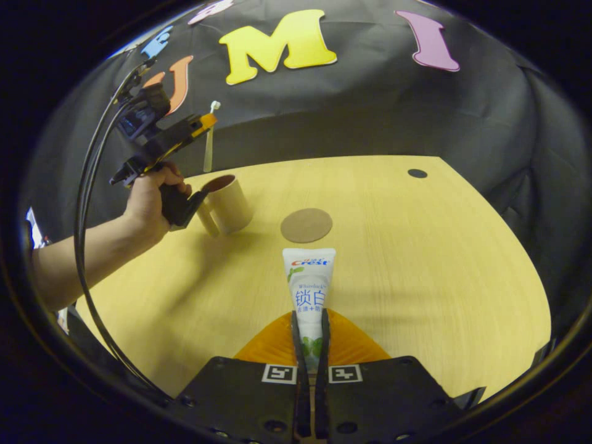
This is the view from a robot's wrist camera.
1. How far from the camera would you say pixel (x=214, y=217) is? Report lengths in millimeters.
Around 342 mm.
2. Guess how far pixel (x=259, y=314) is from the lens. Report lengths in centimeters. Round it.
Around 22 cm.
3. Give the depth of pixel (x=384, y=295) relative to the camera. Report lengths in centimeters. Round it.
Around 21 cm.
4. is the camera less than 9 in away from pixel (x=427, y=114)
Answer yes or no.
No.
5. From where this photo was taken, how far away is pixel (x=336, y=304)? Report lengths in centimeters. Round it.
Around 21 cm.
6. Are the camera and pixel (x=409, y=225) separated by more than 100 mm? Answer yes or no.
Yes.
